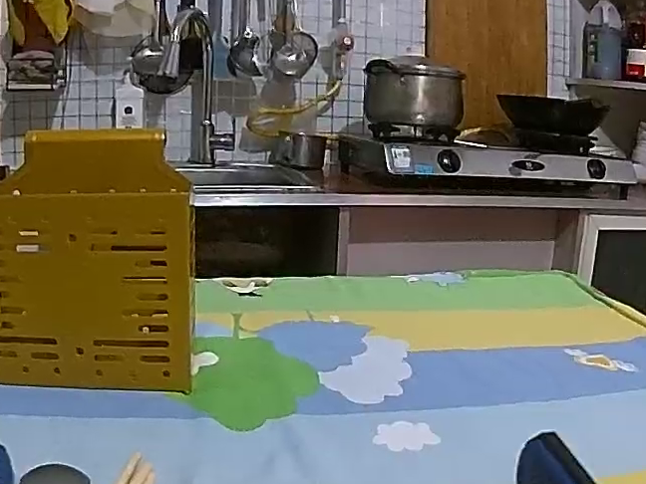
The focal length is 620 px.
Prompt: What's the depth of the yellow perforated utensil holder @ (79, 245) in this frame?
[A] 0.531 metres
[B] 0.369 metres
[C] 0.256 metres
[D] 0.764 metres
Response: B

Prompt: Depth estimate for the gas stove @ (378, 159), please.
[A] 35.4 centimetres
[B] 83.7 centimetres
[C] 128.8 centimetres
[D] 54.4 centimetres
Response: C

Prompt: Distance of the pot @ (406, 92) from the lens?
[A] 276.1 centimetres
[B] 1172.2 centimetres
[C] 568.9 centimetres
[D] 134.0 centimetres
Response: D

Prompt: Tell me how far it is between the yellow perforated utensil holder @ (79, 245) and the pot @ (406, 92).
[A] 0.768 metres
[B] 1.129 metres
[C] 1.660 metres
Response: B

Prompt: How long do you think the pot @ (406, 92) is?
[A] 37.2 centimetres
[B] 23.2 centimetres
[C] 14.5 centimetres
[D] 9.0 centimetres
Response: B

